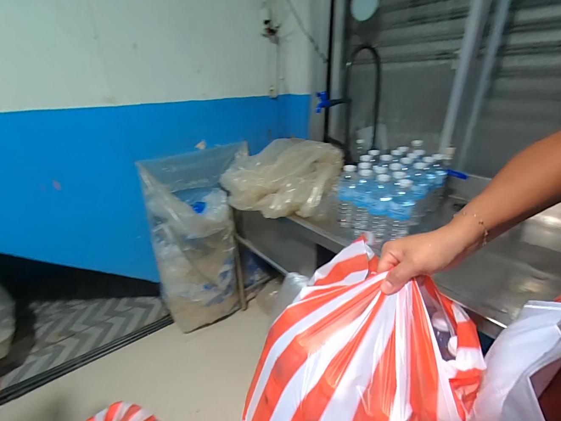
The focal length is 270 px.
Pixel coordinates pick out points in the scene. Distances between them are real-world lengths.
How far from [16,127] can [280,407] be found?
1.322 metres

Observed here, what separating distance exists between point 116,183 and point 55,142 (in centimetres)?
26.9

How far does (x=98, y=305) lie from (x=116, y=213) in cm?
80.9

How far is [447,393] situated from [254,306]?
1.525 meters

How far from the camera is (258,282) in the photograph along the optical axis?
1.712m

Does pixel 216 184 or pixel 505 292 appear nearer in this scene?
pixel 505 292

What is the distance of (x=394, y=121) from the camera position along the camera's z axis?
1303 millimetres

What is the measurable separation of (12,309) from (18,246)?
0.460 meters

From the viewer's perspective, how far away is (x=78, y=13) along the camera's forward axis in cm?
103.9

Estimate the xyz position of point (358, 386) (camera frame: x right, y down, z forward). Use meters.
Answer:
(0.084, 0.190, 0.291)

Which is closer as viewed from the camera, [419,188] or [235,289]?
[419,188]

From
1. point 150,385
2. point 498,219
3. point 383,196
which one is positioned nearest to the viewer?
point 498,219

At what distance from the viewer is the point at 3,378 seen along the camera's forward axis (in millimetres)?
1325

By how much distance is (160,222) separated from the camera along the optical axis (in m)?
1.305

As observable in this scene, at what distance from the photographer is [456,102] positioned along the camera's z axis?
3.445ft

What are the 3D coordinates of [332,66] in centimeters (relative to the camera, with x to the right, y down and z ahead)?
(31.2, -87.0, 163.6)

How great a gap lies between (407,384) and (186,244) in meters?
1.165

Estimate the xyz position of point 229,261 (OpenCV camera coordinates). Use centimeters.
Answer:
(-26.8, 26.8, 141.8)

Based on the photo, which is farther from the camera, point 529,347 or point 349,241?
point 349,241

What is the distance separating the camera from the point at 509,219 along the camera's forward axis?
1.111 ft

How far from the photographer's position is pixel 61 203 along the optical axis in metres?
1.208

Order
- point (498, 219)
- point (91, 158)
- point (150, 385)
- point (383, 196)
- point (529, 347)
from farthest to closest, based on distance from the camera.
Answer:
point (150, 385), point (91, 158), point (383, 196), point (498, 219), point (529, 347)

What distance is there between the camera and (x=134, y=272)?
1426 millimetres
